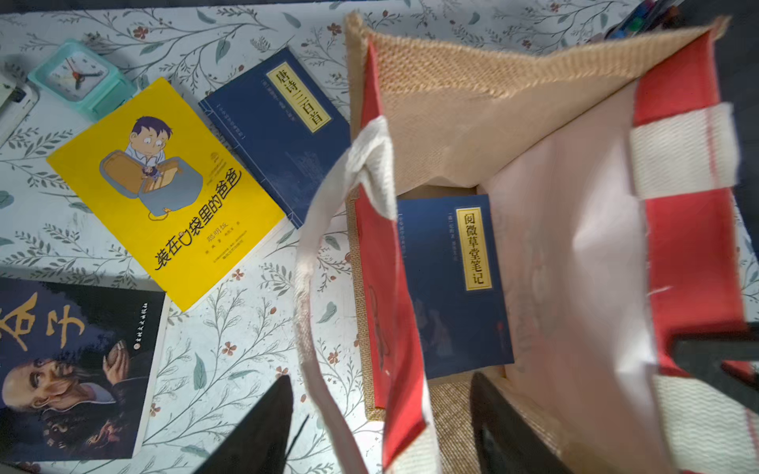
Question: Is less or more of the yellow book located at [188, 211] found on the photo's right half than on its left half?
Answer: less

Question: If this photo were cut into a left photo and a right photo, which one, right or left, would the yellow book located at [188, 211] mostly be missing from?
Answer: right

